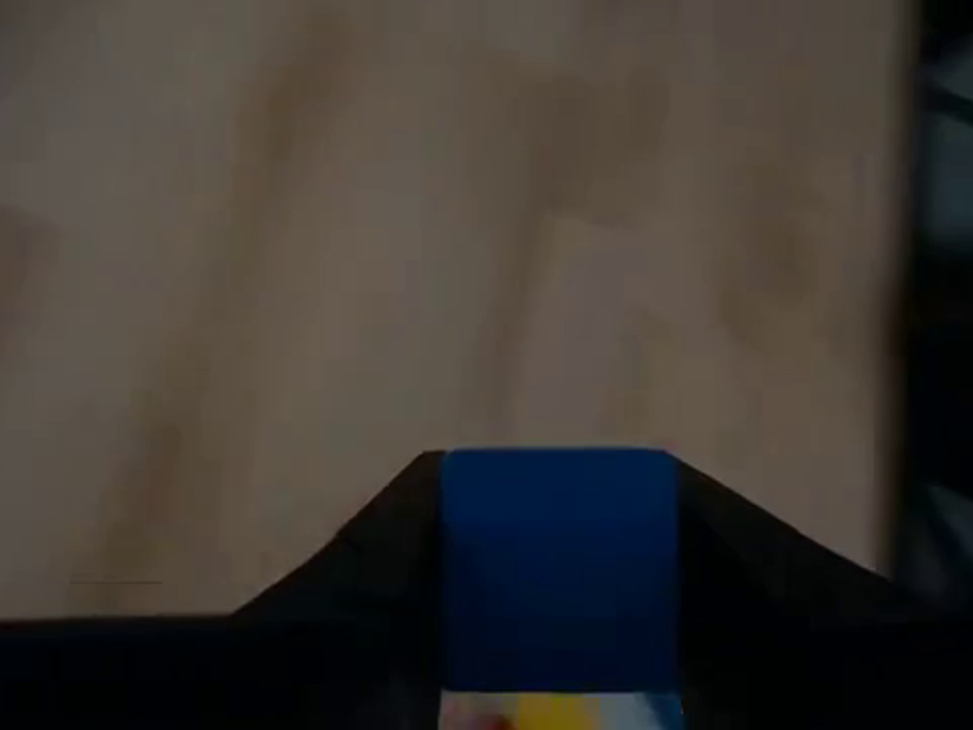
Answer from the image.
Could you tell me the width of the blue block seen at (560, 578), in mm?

approx. 28 millimetres

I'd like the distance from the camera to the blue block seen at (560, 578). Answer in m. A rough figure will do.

approx. 0.08 metres

